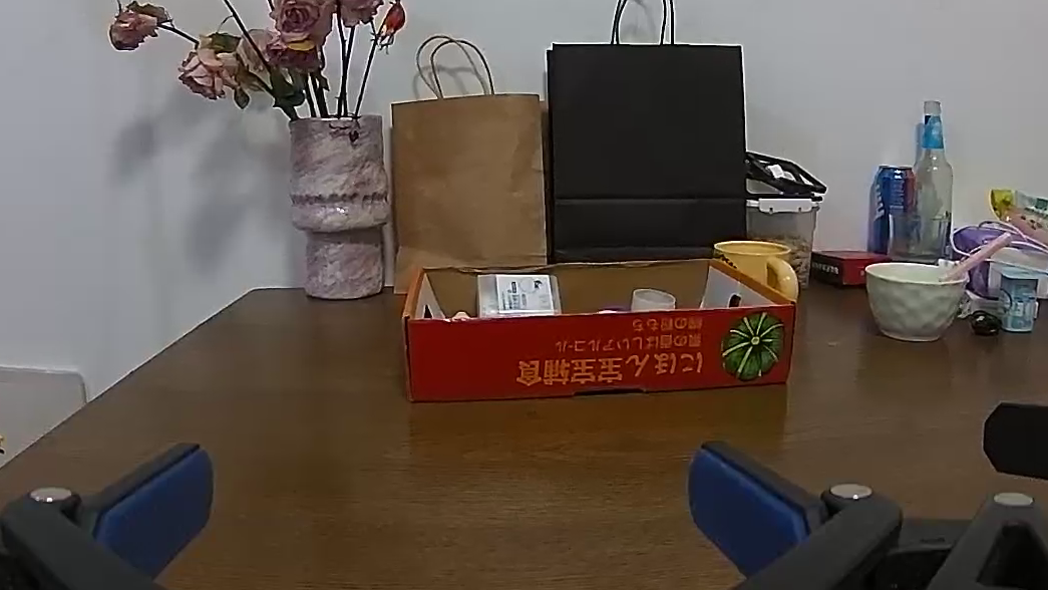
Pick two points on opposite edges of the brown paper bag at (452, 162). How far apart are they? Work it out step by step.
True span ≈ 21.0 cm
Edges: (391, 165), (541, 160)
Span in the image = √((541 − 391)² + (165 − 160)²) = 150 px
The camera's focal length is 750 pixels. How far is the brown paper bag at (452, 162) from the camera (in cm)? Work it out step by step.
Depth = focal length × true span / span in the image = 750 × 21.0 / 150 = 105.0 cm
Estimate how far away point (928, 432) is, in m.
0.47
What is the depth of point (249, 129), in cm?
108.4
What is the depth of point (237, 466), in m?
0.50
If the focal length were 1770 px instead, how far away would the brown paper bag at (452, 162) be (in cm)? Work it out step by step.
Depth = focal length × true span / span in the image = 1770 × 21.0 / 150 = 247.8 cm
